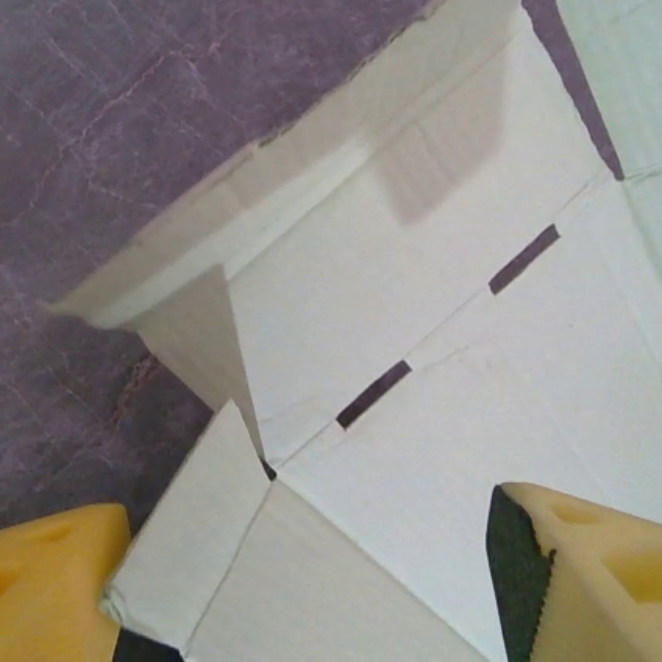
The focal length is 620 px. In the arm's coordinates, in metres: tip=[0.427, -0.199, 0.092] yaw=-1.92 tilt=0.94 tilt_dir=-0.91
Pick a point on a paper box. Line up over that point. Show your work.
Paper box: pixel (576, 327)
Spot straight below the gripper: (135, 503)
Error right in the picture ≈ 0.079 m
Error up in the picture ≈ 0.040 m
Picture right, in the arm's axes = (cos(yaw), sin(yaw)) = (cos(-1.92), sin(-1.92)) = (-0.342, -0.940)
Picture up, in the arm's axes = (-sin(yaw), cos(yaw)) = (0.940, -0.342)
Move = error right × picture right + error up × picture up = 0.079 × (-0.342, -0.940) + 0.040 × (0.940, -0.342) = (0.011, -0.088) m
Goal = tip + move = (0.427, -0.199) + (0.011, -0.088) = (0.438, -0.287) m
Length of the move = √(0.011² + (-0.088)²) = 0.089 m
Lined up before the move (within 0.02 m)? 0.089 ≥ 0.02, so no
